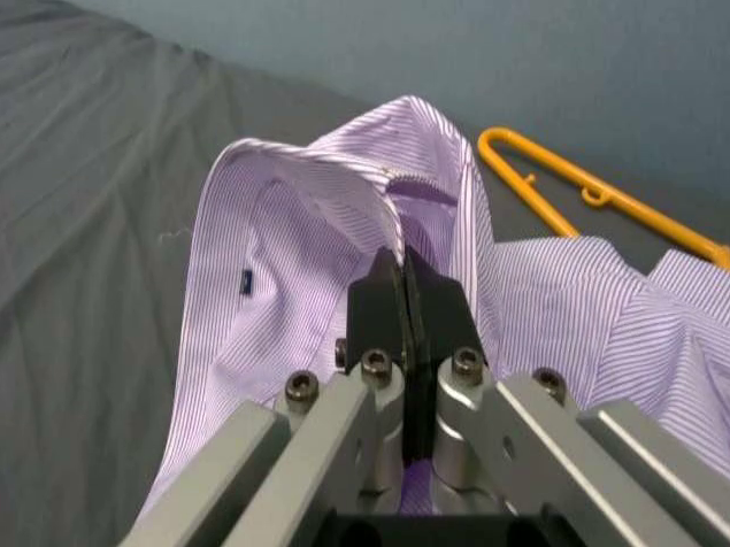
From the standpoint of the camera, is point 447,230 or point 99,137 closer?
point 447,230

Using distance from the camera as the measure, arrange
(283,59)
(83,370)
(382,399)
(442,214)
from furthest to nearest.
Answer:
(283,59) > (83,370) > (442,214) > (382,399)

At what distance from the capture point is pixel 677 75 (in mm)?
367

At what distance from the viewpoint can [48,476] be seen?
0.203m

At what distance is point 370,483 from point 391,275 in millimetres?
52

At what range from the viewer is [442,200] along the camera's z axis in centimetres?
16.2

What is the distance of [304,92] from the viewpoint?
0.504 m

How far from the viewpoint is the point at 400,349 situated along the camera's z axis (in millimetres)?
100

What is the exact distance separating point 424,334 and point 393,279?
2.5 centimetres

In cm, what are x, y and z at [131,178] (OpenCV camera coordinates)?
(-22.2, -6.8, 35.1)

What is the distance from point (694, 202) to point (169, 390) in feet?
1.558

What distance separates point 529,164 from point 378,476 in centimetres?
35.0

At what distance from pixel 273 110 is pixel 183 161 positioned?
128mm

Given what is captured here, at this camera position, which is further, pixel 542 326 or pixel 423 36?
pixel 423 36

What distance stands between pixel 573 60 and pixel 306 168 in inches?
14.27

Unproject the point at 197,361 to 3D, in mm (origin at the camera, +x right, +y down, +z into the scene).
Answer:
(-91, 36, 201)

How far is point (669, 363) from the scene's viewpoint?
0.578ft

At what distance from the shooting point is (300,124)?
1.443 feet

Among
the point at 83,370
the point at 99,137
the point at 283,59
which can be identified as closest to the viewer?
the point at 83,370

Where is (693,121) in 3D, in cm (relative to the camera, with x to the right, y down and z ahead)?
(33.5, -11.6, 37.9)

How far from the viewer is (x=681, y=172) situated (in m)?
0.404

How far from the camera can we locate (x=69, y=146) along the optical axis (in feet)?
1.247

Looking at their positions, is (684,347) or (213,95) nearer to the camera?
(684,347)
